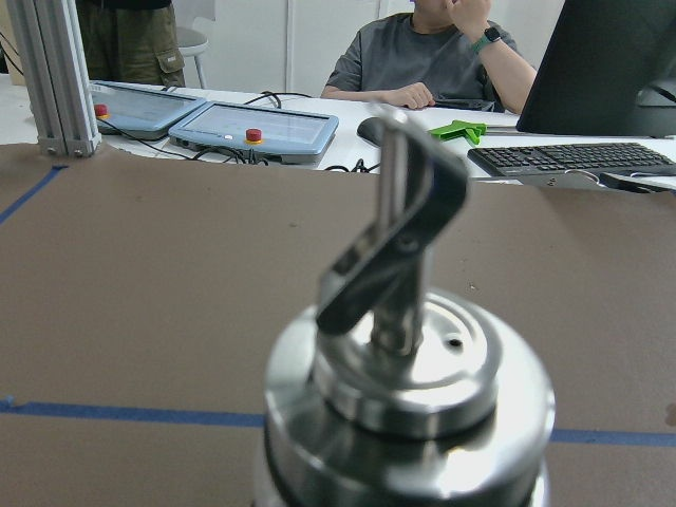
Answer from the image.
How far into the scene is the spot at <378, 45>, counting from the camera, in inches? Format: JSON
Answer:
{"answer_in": 56.4}
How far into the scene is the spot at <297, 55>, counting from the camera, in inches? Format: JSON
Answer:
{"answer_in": 93.6}
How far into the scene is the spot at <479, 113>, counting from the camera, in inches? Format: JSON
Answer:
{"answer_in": 50.5}
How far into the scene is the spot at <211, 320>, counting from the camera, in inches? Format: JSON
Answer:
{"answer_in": 15.4}
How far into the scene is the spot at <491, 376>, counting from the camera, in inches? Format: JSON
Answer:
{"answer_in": 6.0}
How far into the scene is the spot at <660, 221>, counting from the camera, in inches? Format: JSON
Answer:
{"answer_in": 23.9}
